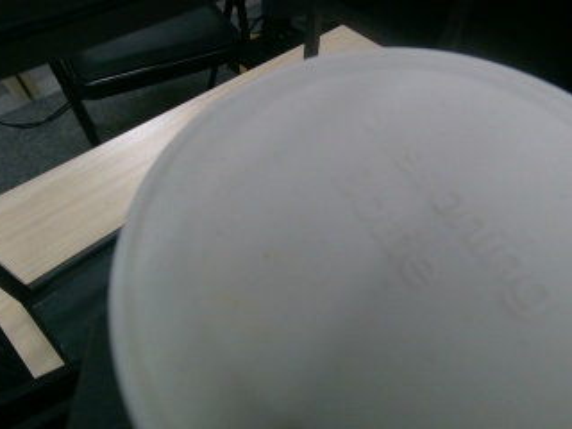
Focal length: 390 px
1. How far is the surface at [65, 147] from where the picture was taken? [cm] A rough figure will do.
Around 116 centimeters
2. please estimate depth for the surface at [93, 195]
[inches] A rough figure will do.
Around 14 inches
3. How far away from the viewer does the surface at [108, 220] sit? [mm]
Around 338 millimeters
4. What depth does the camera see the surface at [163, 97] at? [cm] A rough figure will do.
Around 128 centimeters
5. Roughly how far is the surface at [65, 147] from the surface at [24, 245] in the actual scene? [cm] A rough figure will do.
Around 96 centimeters
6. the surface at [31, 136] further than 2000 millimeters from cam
Nope
